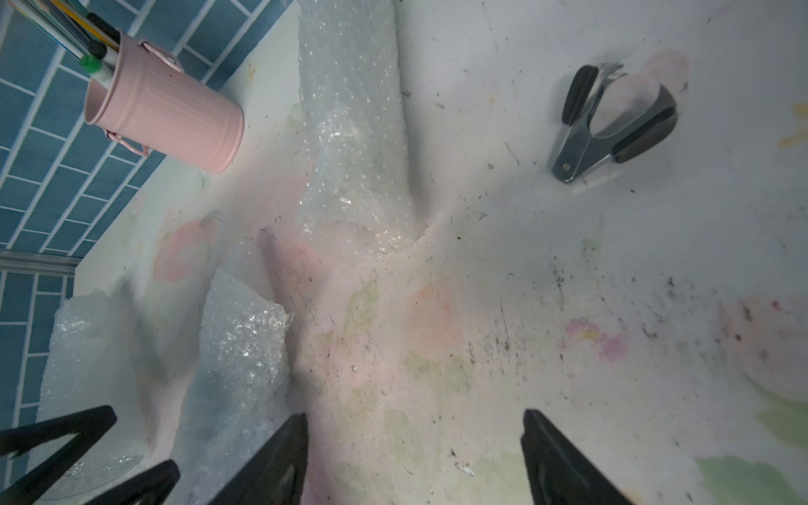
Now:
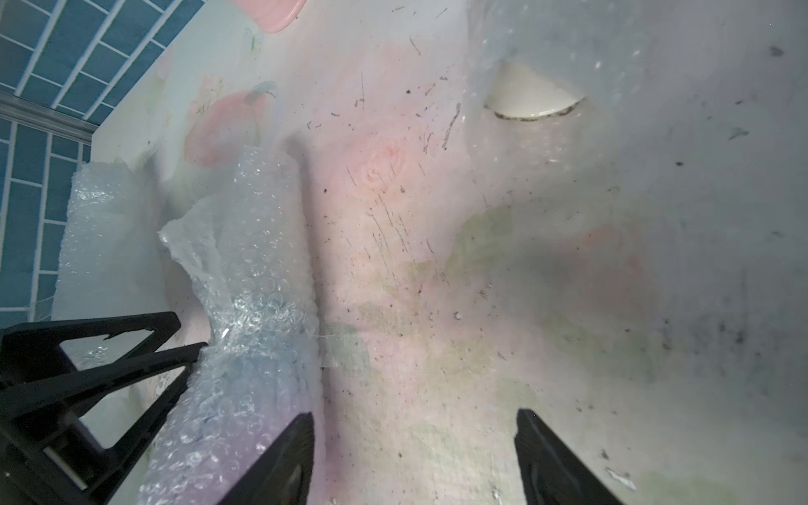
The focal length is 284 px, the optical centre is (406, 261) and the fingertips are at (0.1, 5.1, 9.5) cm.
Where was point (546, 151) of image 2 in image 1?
[388, 240]
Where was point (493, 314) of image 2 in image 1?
[375, 361]
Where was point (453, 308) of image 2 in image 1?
[350, 363]
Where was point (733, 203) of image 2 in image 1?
[488, 258]
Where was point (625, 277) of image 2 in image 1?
[444, 318]
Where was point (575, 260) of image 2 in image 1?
[416, 312]
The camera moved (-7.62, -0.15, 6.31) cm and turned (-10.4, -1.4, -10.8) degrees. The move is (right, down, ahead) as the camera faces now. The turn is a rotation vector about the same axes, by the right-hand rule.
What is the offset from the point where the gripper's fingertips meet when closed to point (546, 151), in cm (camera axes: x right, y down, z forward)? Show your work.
Match in image 1: (388, 240)
Lens distortion: small
Corrected for the turn = (388, 240) rotated by (10.4, 1.4, 10.8) degrees = (404, 185)
Shift in x = 404 − 546 = -142 px
Pixels from centre = 404 − 406 = -2 px
Depth = (focal length × move right − pixels from centre × move ahead) / shift = (284 × (-7.62) − (-2) × 6.31) / (-142) = (-2164.08 − (-12.62)) / (-142) = -2151.46 / (-142) = 15.2 cm
Right of the camera ≈ 7.4 cm
Down from the camera ≈ -5.4 cm
Offset = (right, down, depth) − fingertips = (7.4, -5.4, 15.2) − (0.1, 5.1, 9.5) = (7.3, -10.5, 5.7) cm
Would closing now pinch that exact spot? no
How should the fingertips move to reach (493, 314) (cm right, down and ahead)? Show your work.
Match in image 1: (375, 361)
Lens distortion: small
Corrected for the turn = (375, 361) rotated by (10.4, 1.4, 10.8) degrees = (371, 300)
Shift in x = 371 − 493 = -122 px
Pixels from centre = 371 − 406 = -35 px
Depth = (focal length × move right − pixels from centre × move ahead) / shift = (284 × (-7.62) − (-35) × 6.31) / (-122) = (-2164.08 − (-220.85)) / (-122) = -1943.23 / (-122) = 15.9 cm
Right of the camera ≈ 4.8 cm
Down from the camera ≈ 2.8 cm
Offset = (right, down, depth) − fingertips = (4.8, 2.8, 15.9) − (0.1, 5.1, 9.5) = (4.7, -2.3, 6.4) cm
Would closing now pinch that exact spot? no
